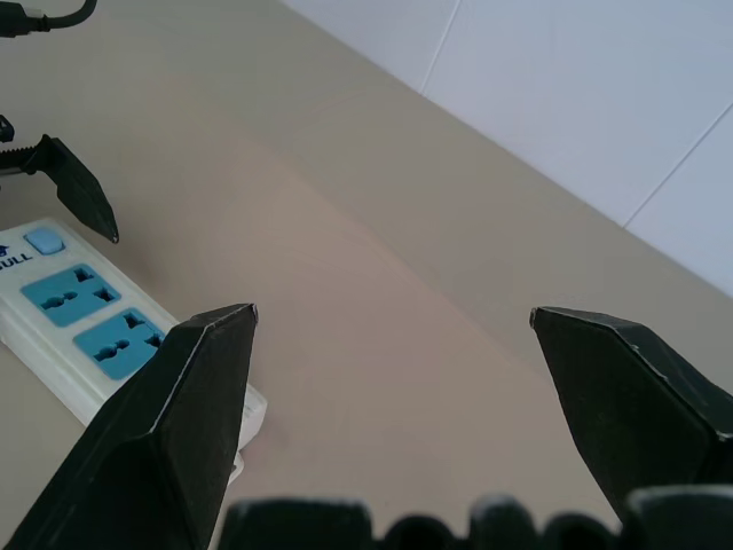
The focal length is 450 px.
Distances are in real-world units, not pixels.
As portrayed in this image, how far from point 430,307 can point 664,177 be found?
36.0cm

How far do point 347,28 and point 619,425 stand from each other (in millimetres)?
656

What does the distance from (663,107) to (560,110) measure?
0.346 feet

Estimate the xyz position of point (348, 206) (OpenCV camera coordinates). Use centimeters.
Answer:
(-1.1, -6.3, 42.1)

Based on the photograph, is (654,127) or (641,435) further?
(654,127)

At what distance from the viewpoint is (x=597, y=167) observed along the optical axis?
549 millimetres

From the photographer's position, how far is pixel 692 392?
0.062 m

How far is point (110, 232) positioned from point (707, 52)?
22.14 inches

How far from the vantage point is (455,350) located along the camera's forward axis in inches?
13.28

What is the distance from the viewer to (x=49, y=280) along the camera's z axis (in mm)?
242

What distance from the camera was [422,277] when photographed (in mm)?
385

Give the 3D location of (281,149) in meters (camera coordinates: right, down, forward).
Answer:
(-0.079, -0.124, 0.450)

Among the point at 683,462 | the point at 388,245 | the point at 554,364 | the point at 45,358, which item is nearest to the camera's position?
the point at 683,462

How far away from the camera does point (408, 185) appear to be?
488 millimetres

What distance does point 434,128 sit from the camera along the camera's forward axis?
0.605 metres

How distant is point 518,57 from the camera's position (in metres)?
0.538

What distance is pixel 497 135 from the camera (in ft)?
1.934

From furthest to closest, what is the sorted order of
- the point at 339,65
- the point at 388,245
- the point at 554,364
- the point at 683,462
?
the point at 339,65 → the point at 388,245 → the point at 554,364 → the point at 683,462

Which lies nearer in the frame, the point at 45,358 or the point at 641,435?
the point at 641,435

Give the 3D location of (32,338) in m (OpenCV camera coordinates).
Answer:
(-0.162, 0.032, 0.221)

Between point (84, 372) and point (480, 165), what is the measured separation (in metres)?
0.500

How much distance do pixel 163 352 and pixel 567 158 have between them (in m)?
0.591

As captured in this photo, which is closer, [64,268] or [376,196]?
[64,268]
